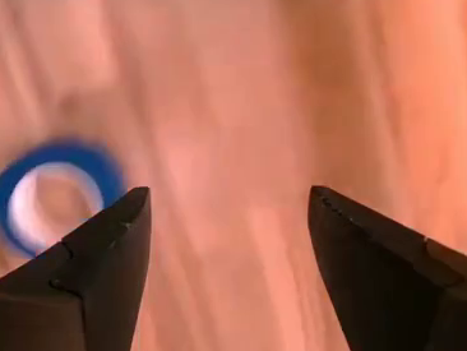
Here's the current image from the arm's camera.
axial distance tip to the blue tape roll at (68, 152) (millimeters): 108
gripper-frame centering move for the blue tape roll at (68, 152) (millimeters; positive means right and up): (-78, -32)
